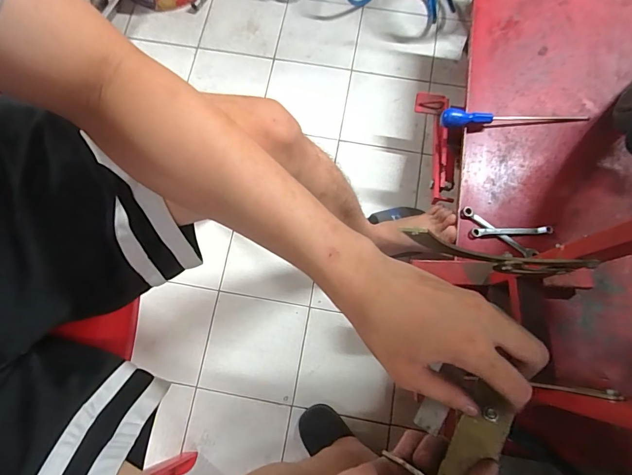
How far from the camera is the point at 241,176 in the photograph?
269 mm

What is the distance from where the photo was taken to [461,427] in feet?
0.90

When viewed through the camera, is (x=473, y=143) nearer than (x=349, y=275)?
No

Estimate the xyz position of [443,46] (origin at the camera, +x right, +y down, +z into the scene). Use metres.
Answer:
(0.318, -0.475, 0.933)

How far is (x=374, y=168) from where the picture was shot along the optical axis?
2.861 feet

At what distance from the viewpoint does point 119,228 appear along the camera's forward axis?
0.33m

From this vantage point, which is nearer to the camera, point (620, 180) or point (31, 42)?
point (31, 42)

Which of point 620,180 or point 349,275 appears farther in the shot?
point 620,180

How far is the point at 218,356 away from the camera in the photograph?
0.79 meters

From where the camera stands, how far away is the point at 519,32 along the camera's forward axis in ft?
2.42

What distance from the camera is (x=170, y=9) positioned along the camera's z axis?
96.5 centimetres

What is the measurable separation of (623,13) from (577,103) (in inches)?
8.98

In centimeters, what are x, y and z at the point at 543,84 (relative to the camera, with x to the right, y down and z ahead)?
(42.4, -28.5, 69.9)

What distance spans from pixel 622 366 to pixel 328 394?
0.50 m

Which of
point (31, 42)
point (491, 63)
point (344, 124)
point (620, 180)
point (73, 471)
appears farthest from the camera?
point (344, 124)

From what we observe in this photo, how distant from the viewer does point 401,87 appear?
0.93m

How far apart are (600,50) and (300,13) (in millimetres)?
678

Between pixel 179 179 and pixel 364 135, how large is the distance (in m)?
0.69

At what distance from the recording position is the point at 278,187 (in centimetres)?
27.4

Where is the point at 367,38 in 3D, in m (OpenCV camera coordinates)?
(0.132, -0.506, 0.954)

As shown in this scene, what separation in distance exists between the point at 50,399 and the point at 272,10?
3.237 ft

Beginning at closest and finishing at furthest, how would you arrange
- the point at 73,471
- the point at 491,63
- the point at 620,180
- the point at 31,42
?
the point at 31,42 < the point at 73,471 < the point at 620,180 < the point at 491,63

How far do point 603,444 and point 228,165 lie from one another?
68.0 cm
